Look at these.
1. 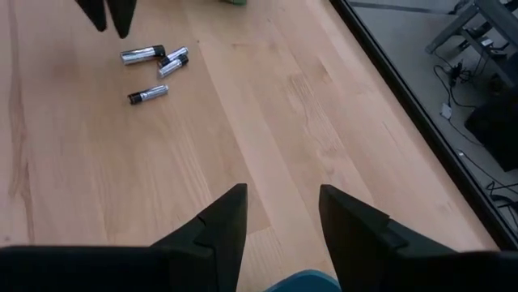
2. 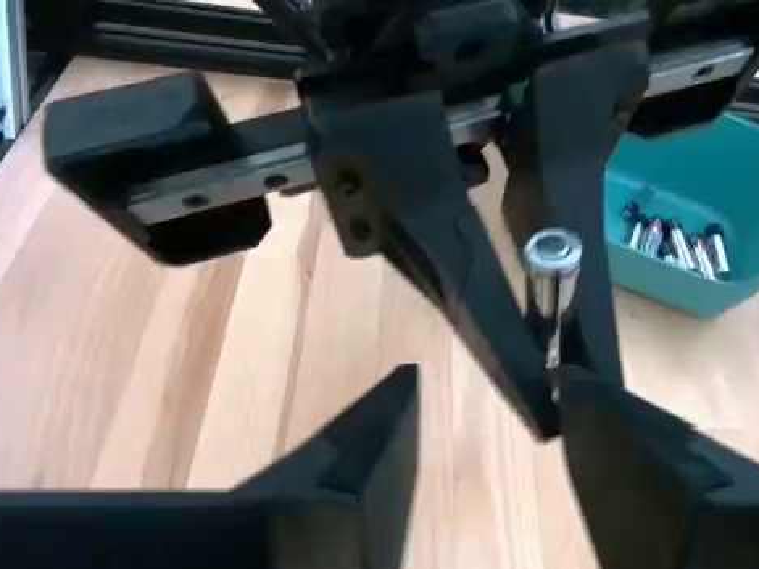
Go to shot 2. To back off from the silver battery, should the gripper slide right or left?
left
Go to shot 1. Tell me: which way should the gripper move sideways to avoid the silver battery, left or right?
right
